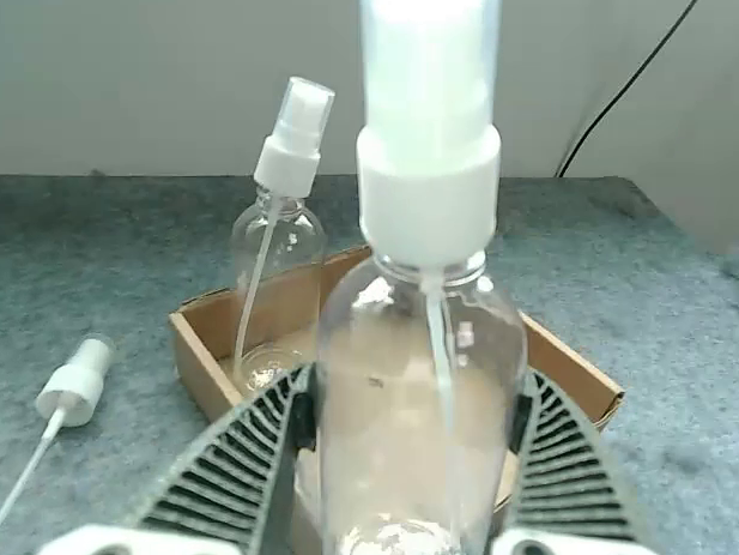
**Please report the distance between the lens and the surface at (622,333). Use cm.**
36.0 centimeters

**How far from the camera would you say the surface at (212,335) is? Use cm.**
27.5 centimeters

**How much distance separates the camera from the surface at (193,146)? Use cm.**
43.2 centimeters

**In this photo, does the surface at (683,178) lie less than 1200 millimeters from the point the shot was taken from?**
Yes

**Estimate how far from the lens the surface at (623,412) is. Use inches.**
11.9 inches

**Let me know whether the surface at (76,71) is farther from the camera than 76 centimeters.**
No

